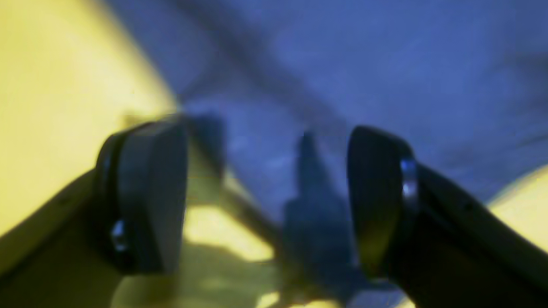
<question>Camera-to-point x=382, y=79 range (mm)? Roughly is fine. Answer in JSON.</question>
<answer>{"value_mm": 158}</answer>
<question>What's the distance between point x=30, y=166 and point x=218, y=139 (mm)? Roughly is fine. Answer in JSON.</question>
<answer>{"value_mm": 68}</answer>
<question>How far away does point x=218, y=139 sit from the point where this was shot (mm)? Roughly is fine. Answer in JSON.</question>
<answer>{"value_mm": 144}</answer>
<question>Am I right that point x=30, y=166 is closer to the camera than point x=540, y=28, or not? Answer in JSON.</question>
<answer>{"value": true}</answer>
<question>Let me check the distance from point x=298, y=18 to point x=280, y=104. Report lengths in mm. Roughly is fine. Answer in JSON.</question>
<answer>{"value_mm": 33}</answer>
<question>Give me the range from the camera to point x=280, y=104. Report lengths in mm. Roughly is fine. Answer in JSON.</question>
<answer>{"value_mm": 148}</answer>
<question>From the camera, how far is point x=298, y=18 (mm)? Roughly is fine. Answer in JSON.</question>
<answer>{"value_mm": 141}</answer>
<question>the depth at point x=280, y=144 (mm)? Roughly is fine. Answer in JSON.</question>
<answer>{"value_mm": 152}</answer>
